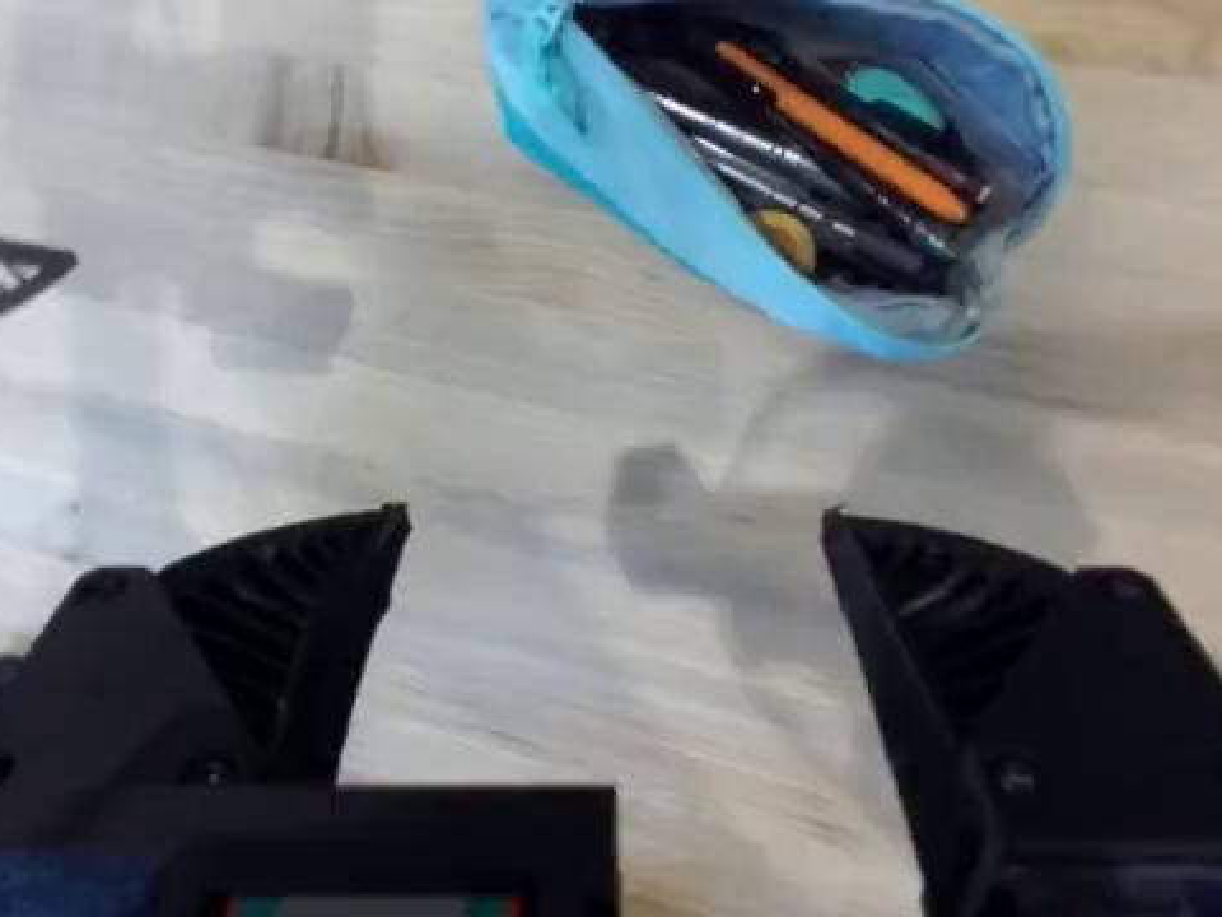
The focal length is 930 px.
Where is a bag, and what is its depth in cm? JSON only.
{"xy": [785, 154], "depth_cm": 36.4}
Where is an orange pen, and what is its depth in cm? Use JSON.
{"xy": [849, 133], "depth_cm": 34.8}
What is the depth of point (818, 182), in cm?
36.3
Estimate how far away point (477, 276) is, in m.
0.432
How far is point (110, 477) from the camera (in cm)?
48.5
